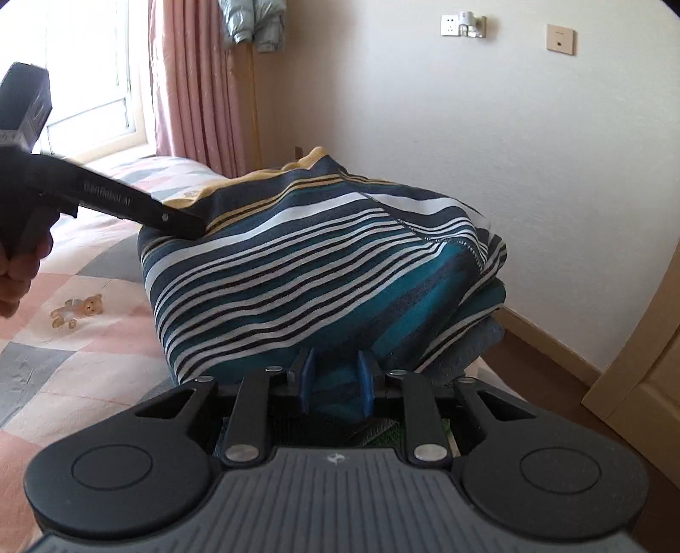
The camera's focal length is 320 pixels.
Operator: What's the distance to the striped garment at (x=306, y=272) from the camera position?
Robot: 0.176m
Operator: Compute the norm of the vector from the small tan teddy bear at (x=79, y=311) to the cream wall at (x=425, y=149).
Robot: 1.182m
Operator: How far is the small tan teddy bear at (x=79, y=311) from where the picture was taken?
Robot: 0.293m
